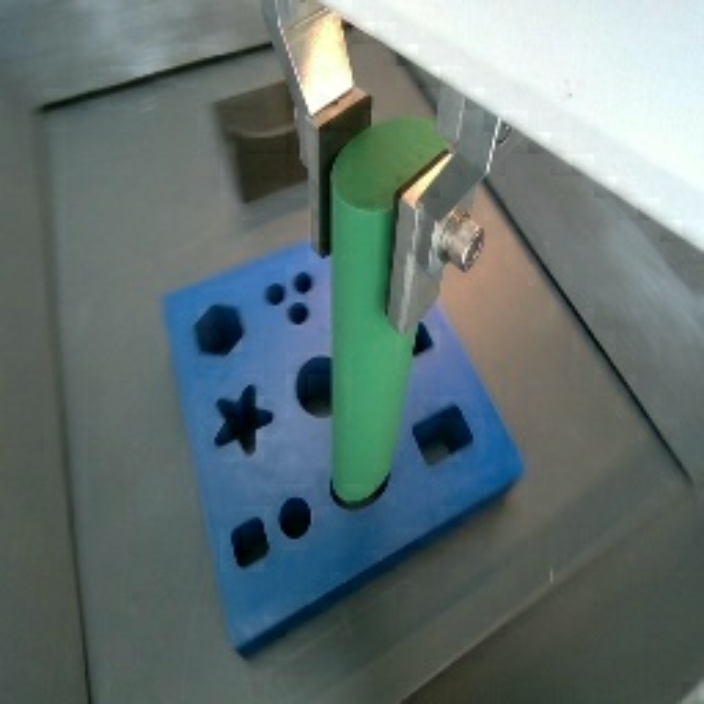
How far back from the lens is the board at pixel x=331, y=562? -> ~29.2 cm.
How much distance lies between pixel x=235, y=430 and the board at pixel x=331, y=562, point to point? -> ~12.3 cm.
quick q: pixel x=138, y=631 under 46 cm from the cam? -> Yes.
How far is pixel x=573, y=119 from where the picture was taken? -> ~6.7 cm.
How far off is pixel x=248, y=281 from whoever took this picture? -> ~39.1 cm.
